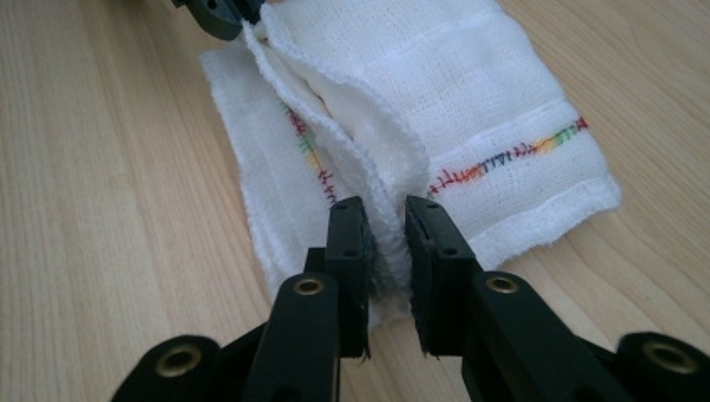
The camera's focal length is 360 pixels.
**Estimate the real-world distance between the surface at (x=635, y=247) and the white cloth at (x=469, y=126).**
I'd say 9.0 centimeters.

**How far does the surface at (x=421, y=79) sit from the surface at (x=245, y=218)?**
It comes to 8.1 centimeters.

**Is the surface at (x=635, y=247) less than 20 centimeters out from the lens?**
yes

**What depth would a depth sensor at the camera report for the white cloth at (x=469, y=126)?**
The camera is 11.7 centimeters from the white cloth at (x=469, y=126).

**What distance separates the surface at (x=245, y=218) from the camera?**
Roughly 13.8 centimeters.

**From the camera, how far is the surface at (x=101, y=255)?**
Estimated at 13.2 centimeters.

